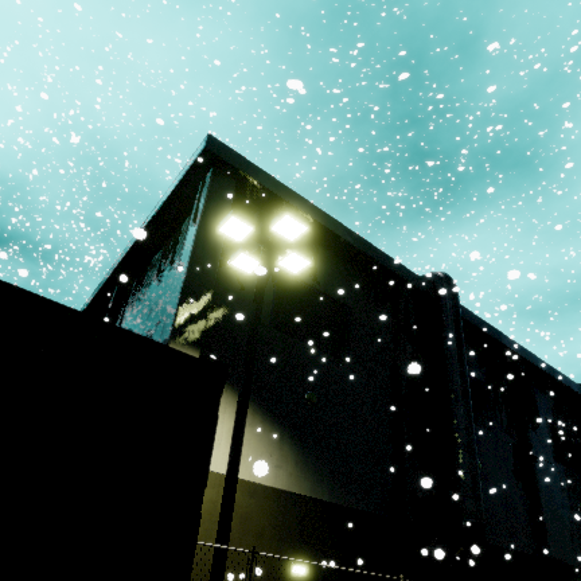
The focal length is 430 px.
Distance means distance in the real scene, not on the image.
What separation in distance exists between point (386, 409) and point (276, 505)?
21.9 feet

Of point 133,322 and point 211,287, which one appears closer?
point 211,287

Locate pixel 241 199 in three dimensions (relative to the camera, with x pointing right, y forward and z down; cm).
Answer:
(-191, 1649, -338)

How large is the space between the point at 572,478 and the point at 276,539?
71.2ft

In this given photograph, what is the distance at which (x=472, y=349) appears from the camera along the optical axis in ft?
77.3

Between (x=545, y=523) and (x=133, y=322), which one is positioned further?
(x=545, y=523)

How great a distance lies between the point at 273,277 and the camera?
15.9 m

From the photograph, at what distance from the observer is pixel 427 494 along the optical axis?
1657cm

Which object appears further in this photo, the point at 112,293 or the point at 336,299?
the point at 112,293

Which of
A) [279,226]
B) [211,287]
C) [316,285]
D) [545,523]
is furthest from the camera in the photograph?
[545,523]

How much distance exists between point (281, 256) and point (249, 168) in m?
6.18

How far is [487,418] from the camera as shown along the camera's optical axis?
72.0ft

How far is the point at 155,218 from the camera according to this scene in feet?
58.7

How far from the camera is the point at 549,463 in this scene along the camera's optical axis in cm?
2408

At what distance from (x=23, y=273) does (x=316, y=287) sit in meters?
12.6

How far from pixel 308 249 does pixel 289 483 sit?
9181mm

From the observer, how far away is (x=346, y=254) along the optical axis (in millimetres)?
18856

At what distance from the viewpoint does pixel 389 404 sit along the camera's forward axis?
56.8 feet

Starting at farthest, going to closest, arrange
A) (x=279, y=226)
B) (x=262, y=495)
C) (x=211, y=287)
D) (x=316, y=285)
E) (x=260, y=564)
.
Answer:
(x=316, y=285) → (x=211, y=287) → (x=262, y=495) → (x=260, y=564) → (x=279, y=226)

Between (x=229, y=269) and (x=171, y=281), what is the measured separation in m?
2.58

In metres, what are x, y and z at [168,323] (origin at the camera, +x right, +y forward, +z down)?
(-3.56, 12.21, 0.95)

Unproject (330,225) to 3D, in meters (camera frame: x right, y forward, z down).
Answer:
(1.51, 17.81, -2.58)

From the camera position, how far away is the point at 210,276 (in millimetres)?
13406
